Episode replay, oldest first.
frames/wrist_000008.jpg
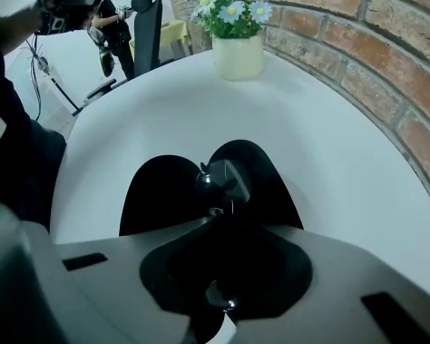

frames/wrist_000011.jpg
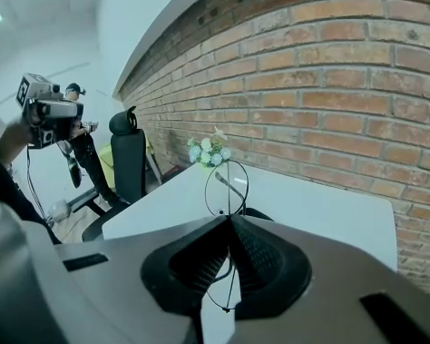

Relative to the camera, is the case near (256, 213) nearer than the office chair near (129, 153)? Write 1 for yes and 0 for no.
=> 1
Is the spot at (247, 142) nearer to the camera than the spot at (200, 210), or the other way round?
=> spot at (200, 210)
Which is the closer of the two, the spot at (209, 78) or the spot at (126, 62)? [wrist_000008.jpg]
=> spot at (209, 78)
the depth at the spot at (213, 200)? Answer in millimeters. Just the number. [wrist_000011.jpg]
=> 473
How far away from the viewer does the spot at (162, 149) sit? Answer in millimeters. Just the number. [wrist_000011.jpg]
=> 1369
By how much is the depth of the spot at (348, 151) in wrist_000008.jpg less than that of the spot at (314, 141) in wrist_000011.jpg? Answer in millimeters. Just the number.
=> 207
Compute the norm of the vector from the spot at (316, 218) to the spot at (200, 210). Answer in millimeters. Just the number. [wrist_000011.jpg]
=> 346
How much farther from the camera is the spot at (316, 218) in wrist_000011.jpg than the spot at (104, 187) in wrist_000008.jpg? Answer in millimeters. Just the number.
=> 131
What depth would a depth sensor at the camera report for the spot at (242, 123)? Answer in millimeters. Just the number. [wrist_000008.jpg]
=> 184
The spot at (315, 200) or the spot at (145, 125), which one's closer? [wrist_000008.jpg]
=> spot at (315, 200)
